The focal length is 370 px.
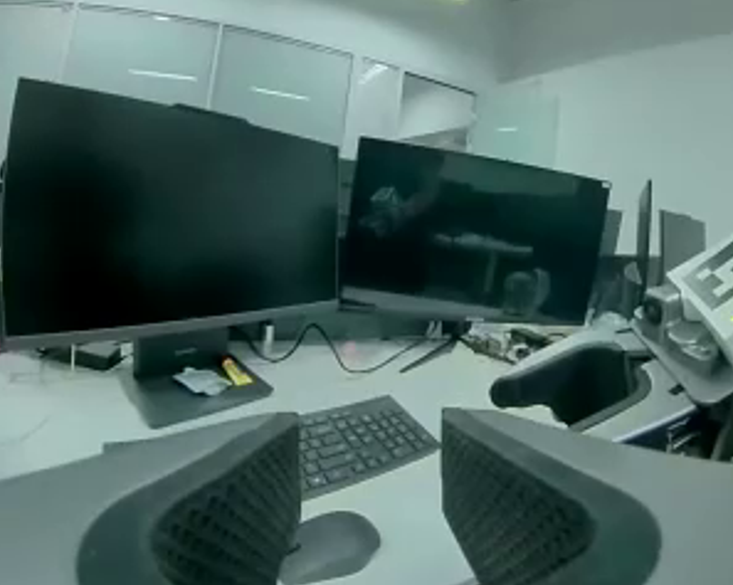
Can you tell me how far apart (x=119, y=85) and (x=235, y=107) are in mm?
952

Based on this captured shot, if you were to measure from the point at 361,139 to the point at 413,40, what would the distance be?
325.6 cm

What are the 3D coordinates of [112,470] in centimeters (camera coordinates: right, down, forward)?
(-5.6, 4.2, 7.3)

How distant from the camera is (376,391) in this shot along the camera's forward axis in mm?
686

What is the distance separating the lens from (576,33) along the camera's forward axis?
2.67 m

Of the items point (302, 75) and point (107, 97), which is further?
point (302, 75)

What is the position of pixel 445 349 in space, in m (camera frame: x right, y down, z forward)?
(0.191, 0.141, 0.902)

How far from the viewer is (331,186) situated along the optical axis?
698mm

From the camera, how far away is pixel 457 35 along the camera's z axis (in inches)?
126.93

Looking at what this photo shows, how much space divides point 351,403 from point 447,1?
4.12 metres

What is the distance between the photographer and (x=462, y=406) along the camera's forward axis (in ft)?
2.18

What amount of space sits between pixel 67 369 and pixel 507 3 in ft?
16.08

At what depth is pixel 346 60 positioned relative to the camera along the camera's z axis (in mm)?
2932

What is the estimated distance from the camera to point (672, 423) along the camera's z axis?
15.2cm

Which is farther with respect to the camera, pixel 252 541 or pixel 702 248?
pixel 702 248

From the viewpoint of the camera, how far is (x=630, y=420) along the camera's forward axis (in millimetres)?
163

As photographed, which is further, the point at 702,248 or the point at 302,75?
the point at 302,75
